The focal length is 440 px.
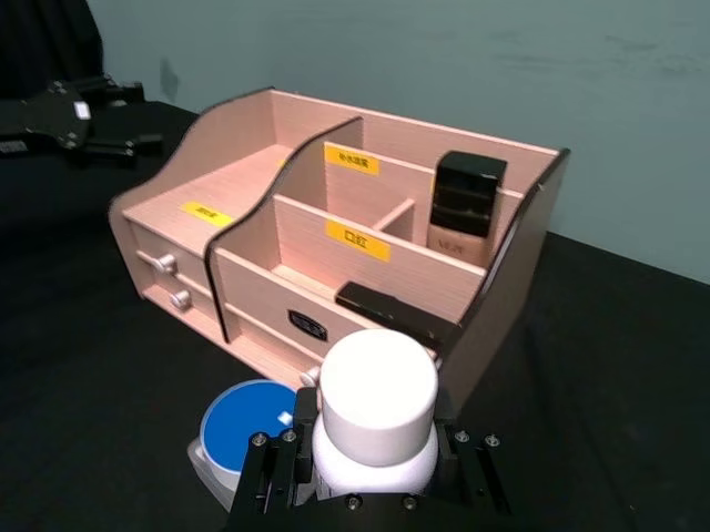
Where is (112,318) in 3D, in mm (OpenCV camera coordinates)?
(-200, 44, 361)

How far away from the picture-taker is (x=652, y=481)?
248 millimetres

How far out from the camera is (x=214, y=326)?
0.345 meters

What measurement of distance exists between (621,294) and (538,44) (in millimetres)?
238

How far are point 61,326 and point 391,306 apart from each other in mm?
275

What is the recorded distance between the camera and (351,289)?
289mm

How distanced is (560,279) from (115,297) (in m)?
0.398

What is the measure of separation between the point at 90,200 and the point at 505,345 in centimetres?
49.9

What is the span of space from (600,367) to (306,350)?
212 mm

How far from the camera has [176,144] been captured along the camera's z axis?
2.225 feet

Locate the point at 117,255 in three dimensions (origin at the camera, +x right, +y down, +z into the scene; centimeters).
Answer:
(-23.6, -1.1, 43.6)

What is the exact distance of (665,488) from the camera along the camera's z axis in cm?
24.5

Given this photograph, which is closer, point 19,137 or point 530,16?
point 19,137

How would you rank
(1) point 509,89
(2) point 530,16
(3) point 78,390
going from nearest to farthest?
(3) point 78,390 < (2) point 530,16 < (1) point 509,89

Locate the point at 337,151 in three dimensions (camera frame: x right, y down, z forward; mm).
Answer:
(-11, -88, 333)

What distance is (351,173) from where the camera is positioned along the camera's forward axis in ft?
1.099

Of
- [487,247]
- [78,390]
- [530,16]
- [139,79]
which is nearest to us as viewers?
[487,247]

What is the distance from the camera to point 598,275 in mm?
397

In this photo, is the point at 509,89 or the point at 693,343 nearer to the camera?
the point at 693,343

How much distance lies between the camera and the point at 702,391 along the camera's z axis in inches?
11.63

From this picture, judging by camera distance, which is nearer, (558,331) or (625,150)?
(558,331)

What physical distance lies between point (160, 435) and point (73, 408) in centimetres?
6.9

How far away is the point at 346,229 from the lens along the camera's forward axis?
0.281m
